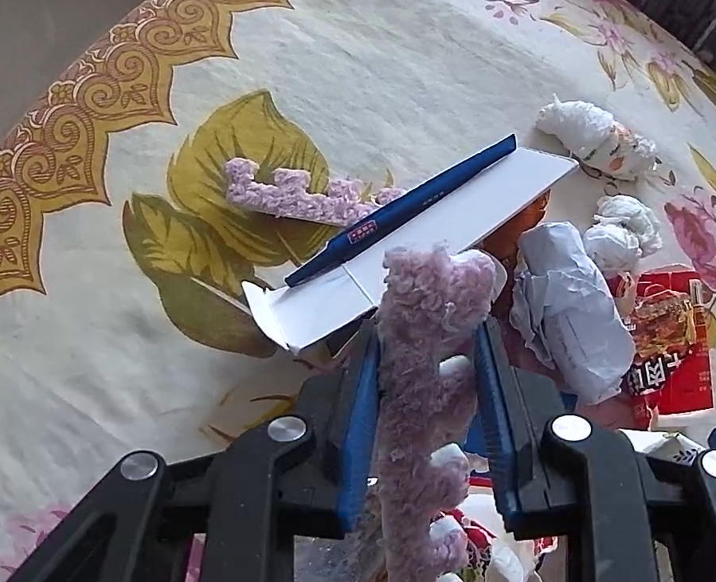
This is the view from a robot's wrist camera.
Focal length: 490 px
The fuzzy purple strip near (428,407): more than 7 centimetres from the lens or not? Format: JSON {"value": true}
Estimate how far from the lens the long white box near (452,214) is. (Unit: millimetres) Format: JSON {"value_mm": 214}
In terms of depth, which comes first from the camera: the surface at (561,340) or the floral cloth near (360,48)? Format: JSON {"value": "surface at (561,340)"}
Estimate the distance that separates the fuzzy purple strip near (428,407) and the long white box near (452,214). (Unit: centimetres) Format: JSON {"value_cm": 11.8}
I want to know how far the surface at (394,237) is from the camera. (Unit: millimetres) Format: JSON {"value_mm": 221}
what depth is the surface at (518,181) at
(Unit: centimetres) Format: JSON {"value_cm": 20.9}
